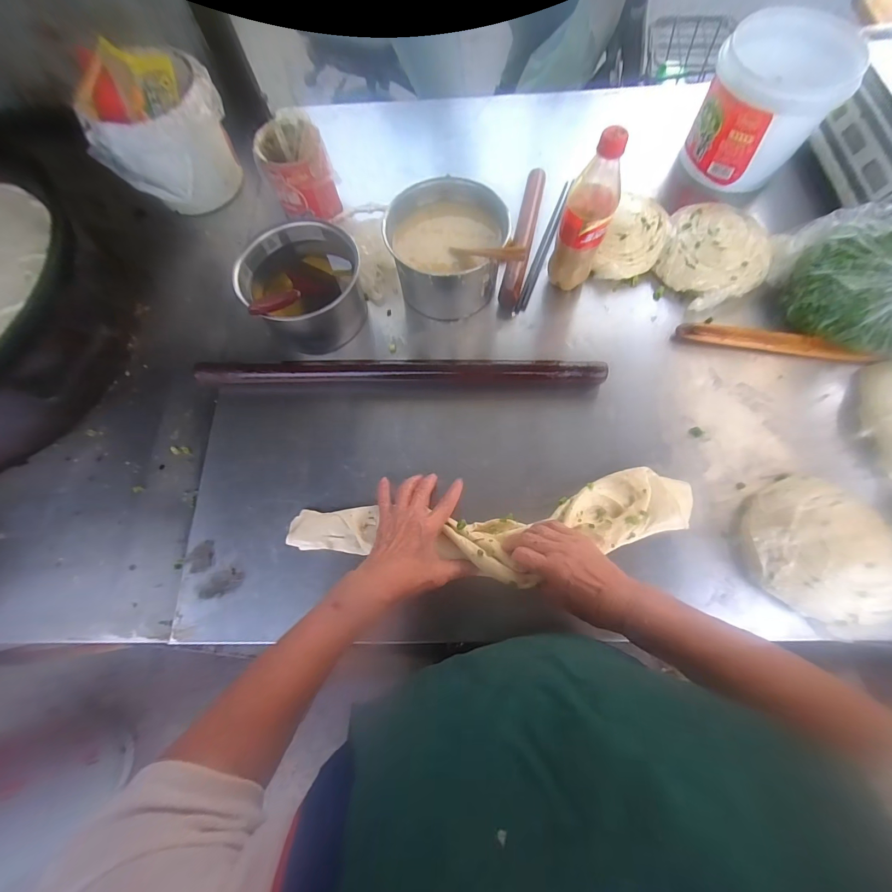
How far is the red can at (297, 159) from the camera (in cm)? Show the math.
Opposite edges: (286, 111), (328, 221)
Real size ≈ 19.5 cm
Apparent size = √((328 − 286)² + (221 − 111)²) = 118 px
Focal length ≈ 390 px
Distance = focal length × real size ÷ apparent size = 390 × 19.5 ÷ 118 = 64.4 cm
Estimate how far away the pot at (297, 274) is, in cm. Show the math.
Opposite edges: (233, 288), (361, 288)
Real size ≈ 19.2 cm
Apparent size = 361 − 233 = 128 px
Distance = focal length × real size ÷ apparent size = 390 × 19.2 ÷ 128 = 58.5 cm
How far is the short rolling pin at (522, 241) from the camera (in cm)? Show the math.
Opposite edges: (540, 168), (504, 314)
Real size ≈ 25.2 cm
Apparent size = √((540 − 504)² + (314 − 168)²) = 150 px
Distance = focal length × real size ÷ apparent size = 390 × 25.2 ÷ 150 = 65.5 cm
